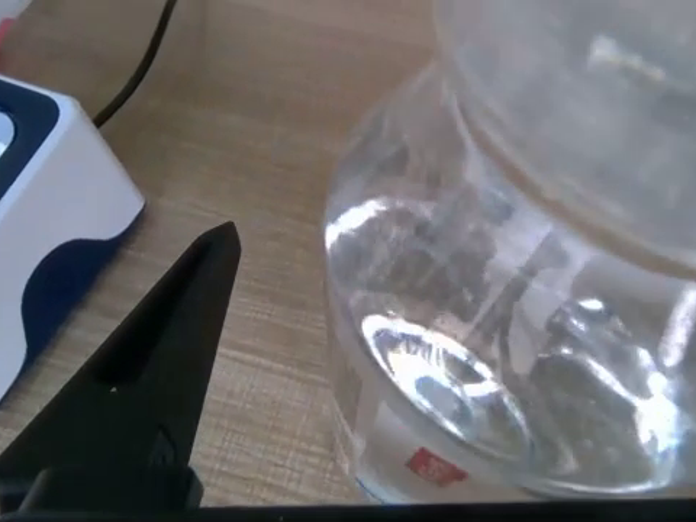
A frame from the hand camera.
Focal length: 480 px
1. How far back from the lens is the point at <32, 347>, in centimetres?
The depth is 18.5 centimetres.
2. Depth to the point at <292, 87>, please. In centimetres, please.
Roughly 27.4 centimetres from the viewpoint.
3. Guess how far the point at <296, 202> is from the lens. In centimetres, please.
That's 23.7 centimetres.
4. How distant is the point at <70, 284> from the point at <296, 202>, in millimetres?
Around 101 millimetres.
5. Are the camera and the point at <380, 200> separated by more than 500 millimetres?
no
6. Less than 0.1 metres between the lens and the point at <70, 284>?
no
